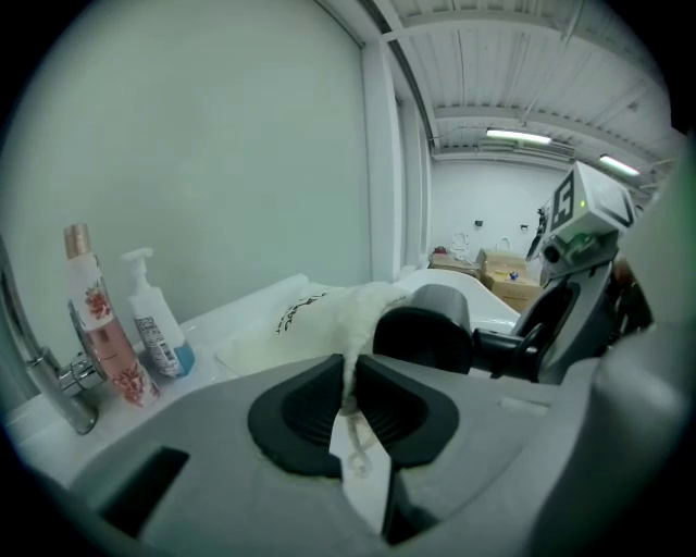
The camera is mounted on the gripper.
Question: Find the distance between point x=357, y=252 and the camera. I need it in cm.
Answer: 99.7 centimeters

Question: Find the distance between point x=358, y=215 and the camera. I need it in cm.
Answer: 95.3 centimeters

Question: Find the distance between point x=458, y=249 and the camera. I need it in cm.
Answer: 304.3 centimeters

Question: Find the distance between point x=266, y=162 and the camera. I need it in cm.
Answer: 42.2 centimeters

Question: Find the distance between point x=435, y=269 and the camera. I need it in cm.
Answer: 157.6 centimeters

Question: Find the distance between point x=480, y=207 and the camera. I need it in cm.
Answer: 282.6 centimeters

